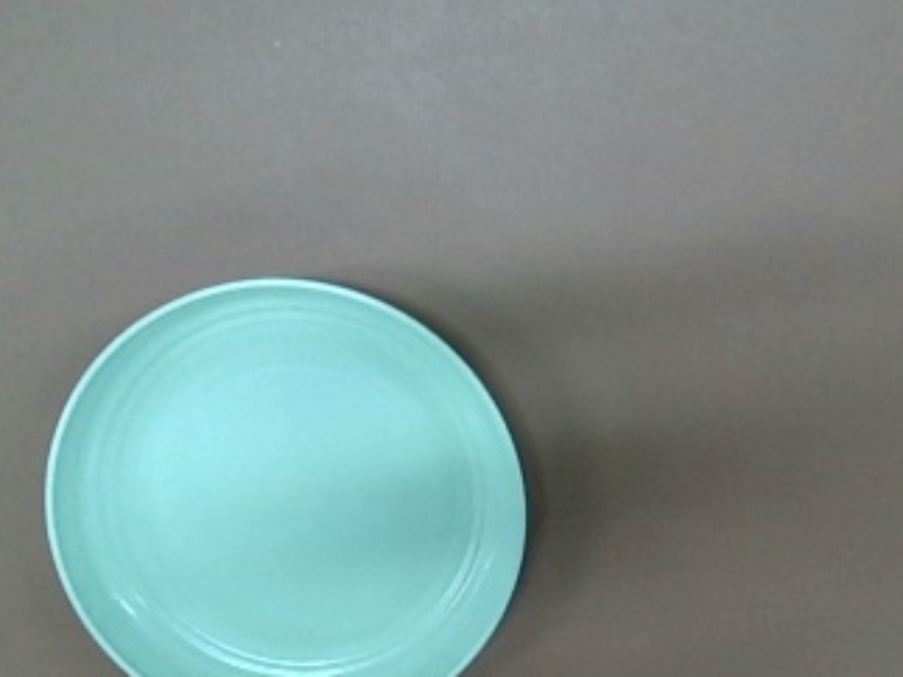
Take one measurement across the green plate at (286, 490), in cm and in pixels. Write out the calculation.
True size ≈ 19.9 cm
Edges: (48, 507), (524, 507)
Size in the image = 524 − 48 = 476 px
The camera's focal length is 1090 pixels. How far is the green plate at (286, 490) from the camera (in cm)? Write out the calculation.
Distance from the camera = focal length × true size ÷ size in the image = 1090 × 19.9 ÷ 476 = 45.6 cm
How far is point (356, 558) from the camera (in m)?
0.47
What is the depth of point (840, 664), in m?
0.49
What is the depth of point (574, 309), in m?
0.46
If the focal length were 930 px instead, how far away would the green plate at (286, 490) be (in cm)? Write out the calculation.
Distance from the camera = focal length × true size ÷ size in the image = 930 × 19.9 ÷ 476 = 38.9 cm
